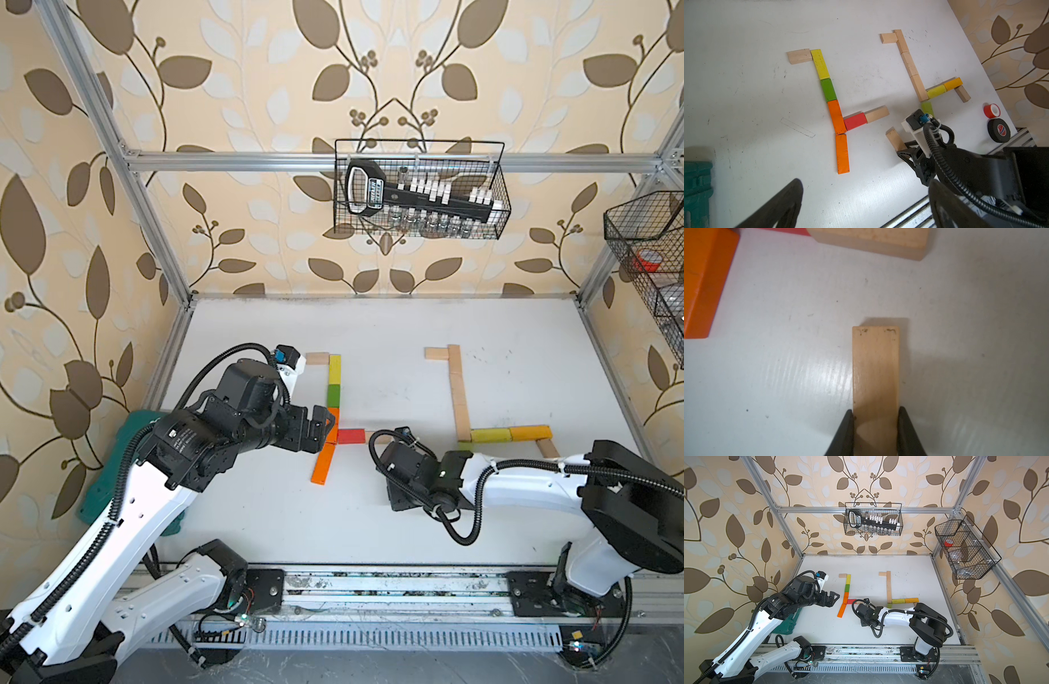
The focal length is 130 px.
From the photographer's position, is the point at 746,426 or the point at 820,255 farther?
the point at 746,426

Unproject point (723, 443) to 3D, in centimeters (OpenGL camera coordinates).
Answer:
(-12.9, -8.5, -12.6)

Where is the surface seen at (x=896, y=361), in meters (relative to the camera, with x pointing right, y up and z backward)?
(0.018, -0.011, -0.082)

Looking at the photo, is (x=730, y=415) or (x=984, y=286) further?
(x=730, y=415)

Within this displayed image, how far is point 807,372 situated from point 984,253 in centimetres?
14.7

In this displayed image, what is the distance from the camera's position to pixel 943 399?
0.311 ft

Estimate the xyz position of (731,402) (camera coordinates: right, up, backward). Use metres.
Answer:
(-0.117, -0.050, -0.122)

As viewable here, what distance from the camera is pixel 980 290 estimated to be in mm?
84

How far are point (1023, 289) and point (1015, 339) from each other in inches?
1.15

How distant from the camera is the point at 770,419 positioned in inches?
4.60

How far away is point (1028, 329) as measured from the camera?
8.0 cm

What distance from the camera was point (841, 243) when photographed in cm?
9.4

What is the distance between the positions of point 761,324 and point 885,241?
111 millimetres

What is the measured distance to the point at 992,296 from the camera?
83 millimetres

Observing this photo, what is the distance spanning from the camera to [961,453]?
0.096 m

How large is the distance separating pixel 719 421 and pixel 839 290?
0.502 ft

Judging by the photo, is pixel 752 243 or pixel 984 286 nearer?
pixel 984 286

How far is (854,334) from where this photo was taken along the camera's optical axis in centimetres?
8.4

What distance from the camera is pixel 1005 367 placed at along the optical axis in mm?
85

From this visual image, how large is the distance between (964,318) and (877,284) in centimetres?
6.2

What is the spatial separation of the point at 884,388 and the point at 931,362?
0.038 m
